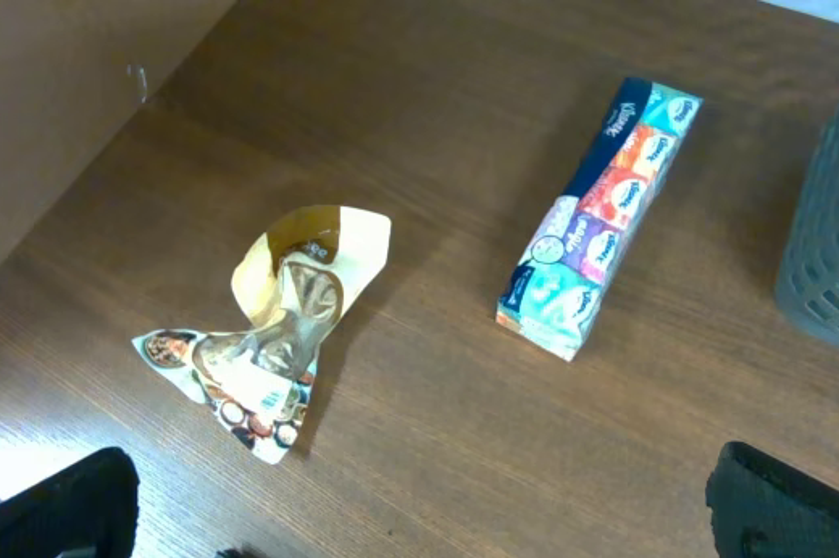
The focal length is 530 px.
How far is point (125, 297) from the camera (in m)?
0.484
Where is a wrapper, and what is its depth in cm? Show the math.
Pixel: (244, 371)
Edges: (202, 404), (366, 211)
Size in the image = √((366 − 202)² + (404 − 211)²) = 253 px
Physical size ≈ 20.1 cm
Distance = focal length × physical size / size in the image = 530 × 20.1 / 253 = 42.1 cm
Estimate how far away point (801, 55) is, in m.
0.552
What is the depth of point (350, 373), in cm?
44.8
